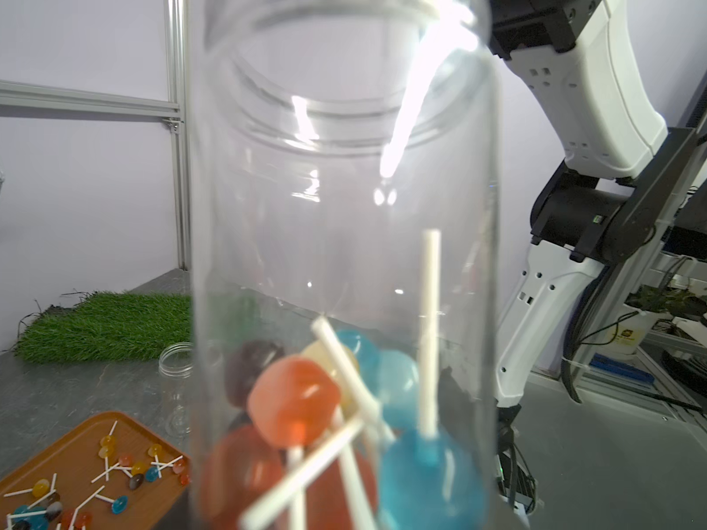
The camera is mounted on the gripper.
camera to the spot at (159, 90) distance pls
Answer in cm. 66.1 cm.
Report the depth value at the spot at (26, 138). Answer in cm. 44.8 cm.
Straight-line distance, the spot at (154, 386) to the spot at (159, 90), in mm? 617 mm.
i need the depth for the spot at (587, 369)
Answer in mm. 667 mm.
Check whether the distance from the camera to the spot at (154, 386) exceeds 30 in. No.
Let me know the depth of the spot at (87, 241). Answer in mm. 580 mm.
